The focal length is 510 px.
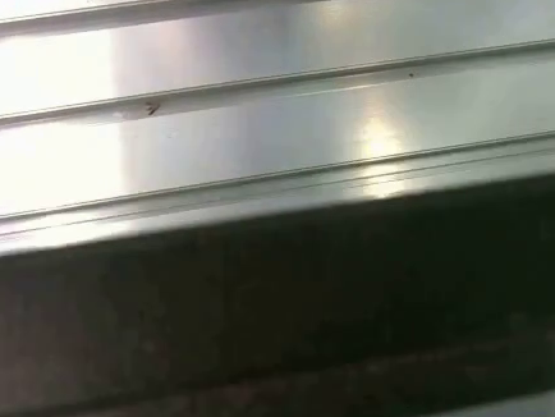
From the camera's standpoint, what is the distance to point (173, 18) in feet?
0.688

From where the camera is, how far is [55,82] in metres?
0.195

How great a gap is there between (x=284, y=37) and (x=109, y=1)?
73 mm

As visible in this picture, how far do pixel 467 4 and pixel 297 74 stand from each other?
3.13 inches

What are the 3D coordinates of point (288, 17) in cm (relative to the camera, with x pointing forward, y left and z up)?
(21.6, -0.4, 7.9)

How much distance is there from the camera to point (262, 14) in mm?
214

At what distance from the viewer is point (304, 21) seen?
0.707 feet

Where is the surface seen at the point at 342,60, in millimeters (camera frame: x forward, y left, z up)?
(211, -26, 59)

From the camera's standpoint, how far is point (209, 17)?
0.211m

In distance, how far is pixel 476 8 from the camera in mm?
222

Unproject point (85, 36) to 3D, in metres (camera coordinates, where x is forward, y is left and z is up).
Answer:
(0.203, 0.077, 0.069)

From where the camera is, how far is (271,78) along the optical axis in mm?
206

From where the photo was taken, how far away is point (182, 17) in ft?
0.689

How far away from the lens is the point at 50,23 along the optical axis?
202 mm
